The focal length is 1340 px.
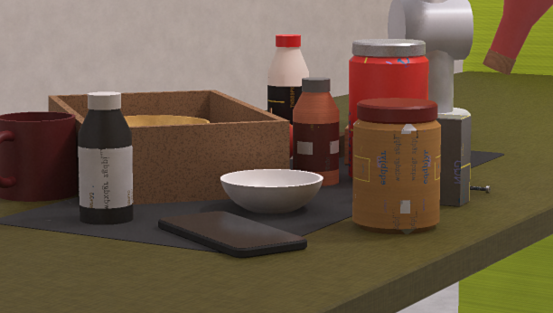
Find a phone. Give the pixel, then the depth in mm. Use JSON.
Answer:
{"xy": [232, 234], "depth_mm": 1119}

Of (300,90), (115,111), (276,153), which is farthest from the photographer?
(300,90)

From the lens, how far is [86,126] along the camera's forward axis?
119.3cm

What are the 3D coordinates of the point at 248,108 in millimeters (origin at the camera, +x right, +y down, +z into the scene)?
(-30, -52, 1433)

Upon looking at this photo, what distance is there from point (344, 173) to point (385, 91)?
0.444 ft

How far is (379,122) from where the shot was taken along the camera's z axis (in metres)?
1.148

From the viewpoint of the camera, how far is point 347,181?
4.644ft

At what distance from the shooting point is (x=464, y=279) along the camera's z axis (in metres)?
2.706

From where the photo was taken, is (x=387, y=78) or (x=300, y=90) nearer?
(x=387, y=78)

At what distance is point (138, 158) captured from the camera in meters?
1.285

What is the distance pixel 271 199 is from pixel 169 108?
15.63 inches

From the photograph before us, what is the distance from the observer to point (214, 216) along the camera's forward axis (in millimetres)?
1193

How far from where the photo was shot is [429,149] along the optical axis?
3.783 feet

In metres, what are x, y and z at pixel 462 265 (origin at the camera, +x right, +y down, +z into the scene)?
(0.154, 0.091, 1.117)

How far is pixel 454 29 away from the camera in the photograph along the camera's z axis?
5.515 feet

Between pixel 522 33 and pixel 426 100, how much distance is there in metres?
0.215

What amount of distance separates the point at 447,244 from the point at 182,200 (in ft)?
0.980

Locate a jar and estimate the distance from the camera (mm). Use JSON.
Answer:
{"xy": [396, 165], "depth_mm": 1146}
